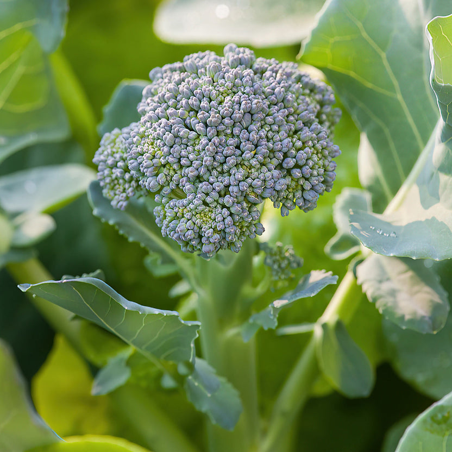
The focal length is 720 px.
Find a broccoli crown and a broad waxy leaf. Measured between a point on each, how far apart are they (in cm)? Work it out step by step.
Broccoli crown: at (224, 146), depth: about 26.6 cm
Broad waxy leaf: at (122, 316), depth: about 26.9 cm
Offset across the image: about 7.4 cm
Depth offset = 26.9 - 26.6 = 0.3 cm
Straight-line distance = sqrt(offset across the image^2 + depth offset^2) = sqrt(7.4^2 + 0.3^2) = 7.4 cm
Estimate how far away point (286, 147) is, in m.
0.270
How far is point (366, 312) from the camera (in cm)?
39.7
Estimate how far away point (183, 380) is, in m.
0.317
